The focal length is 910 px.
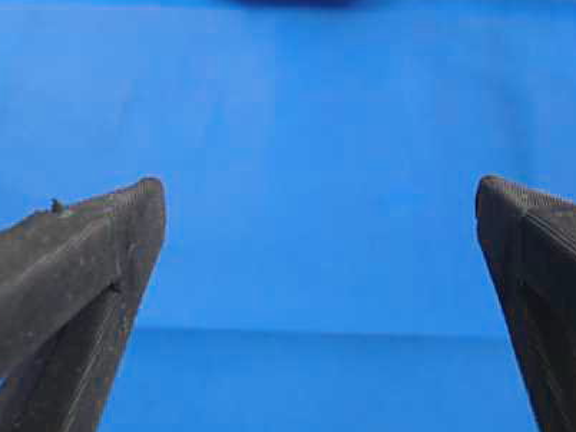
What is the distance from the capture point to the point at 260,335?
467 millimetres

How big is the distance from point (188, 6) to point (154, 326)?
0.25 meters

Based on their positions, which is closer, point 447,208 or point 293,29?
point 447,208

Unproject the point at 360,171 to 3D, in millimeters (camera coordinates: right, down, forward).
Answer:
(43, -26, 537)

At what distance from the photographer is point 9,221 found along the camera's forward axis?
50.8 cm

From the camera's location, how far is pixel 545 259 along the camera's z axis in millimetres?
127

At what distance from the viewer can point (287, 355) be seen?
0.46m

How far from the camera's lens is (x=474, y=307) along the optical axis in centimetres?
48.0

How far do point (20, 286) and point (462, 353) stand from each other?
1.243 feet

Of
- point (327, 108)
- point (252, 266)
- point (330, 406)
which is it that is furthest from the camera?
point (327, 108)

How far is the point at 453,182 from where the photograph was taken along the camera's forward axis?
1.748ft

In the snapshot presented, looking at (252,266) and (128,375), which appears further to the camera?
(252,266)

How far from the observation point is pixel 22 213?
0.51 meters

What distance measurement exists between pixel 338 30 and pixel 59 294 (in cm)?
51.6

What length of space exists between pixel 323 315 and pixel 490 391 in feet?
0.30

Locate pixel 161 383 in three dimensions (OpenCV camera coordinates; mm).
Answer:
(-61, 81, 447)

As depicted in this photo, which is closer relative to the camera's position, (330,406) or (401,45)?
(330,406)

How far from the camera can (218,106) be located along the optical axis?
1.856 ft

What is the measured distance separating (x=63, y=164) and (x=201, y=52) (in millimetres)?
123

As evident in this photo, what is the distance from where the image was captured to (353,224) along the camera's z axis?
0.51m

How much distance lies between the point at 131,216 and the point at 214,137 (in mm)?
408

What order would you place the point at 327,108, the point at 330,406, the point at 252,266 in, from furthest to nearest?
the point at 327,108
the point at 252,266
the point at 330,406

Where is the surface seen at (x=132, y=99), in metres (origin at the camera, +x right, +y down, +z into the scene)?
(-0.097, -0.073, 0.569)
